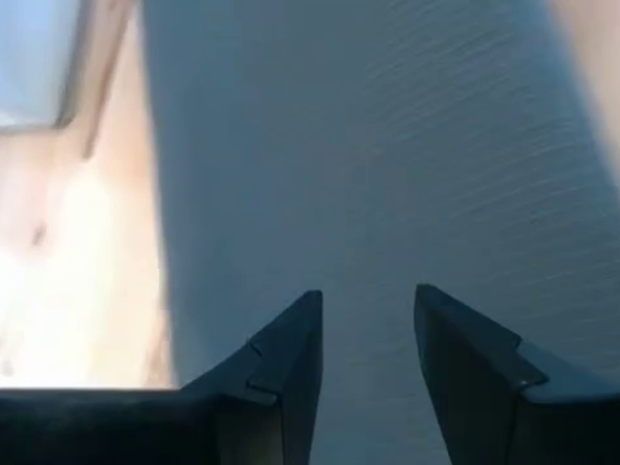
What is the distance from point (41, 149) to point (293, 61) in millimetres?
216

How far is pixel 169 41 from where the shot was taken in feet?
0.803

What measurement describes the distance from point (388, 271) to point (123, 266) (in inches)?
6.32

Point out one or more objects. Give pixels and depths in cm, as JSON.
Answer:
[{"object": "cloth", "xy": [402, 155], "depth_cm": 16.3}]

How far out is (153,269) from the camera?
231 mm

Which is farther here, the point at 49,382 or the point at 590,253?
the point at 49,382

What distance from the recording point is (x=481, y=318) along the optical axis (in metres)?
0.082

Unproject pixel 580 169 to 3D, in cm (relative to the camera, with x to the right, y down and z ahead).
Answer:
(8.8, -2.0, 13.1)

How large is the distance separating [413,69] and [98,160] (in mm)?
204

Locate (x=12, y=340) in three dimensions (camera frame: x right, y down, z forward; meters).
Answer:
(-0.207, 0.075, 0.296)

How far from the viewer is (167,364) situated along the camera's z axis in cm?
21.6

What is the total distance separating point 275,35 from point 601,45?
13.6 cm

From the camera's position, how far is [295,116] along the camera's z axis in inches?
7.51

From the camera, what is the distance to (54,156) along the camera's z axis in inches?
11.64

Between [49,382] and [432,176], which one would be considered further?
[49,382]

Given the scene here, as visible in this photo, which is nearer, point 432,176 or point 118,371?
point 432,176

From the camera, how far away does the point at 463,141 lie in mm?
151

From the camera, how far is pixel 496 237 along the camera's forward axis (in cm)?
14.2
